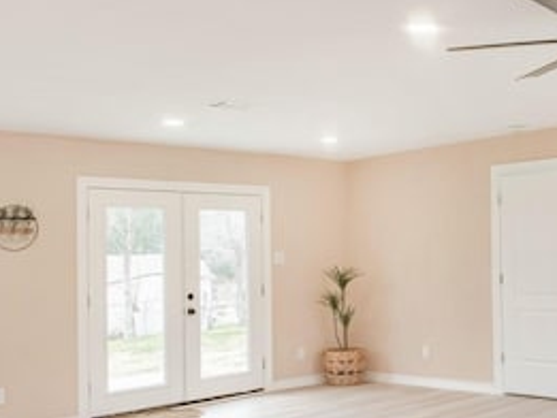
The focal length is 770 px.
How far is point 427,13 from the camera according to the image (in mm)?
3638

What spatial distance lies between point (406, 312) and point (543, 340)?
5.50ft

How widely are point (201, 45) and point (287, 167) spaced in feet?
13.8

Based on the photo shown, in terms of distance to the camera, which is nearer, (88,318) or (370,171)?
(88,318)

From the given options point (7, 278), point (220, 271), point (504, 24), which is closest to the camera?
point (504, 24)

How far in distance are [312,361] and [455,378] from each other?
1.64 meters

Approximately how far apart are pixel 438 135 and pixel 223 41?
3.54m

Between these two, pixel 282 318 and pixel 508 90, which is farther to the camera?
pixel 282 318

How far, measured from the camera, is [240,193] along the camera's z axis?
26.3 feet

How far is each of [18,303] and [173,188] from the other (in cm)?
172

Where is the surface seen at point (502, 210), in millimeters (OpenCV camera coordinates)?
(2163, 9, 7240)

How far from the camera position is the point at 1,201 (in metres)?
6.70

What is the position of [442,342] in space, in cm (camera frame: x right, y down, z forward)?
(169, 137, 775)

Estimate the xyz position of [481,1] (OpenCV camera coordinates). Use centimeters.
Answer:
(92, -95, 344)

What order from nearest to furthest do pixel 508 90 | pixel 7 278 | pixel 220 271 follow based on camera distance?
pixel 508 90 → pixel 7 278 → pixel 220 271

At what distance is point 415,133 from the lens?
707 centimetres

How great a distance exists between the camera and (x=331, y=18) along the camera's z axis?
3743 millimetres

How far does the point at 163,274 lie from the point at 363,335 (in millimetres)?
2402

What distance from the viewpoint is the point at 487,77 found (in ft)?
16.1

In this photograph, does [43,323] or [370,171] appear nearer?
[43,323]

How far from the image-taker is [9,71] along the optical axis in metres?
4.83

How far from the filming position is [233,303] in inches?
314

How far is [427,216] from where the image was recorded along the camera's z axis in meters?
7.96
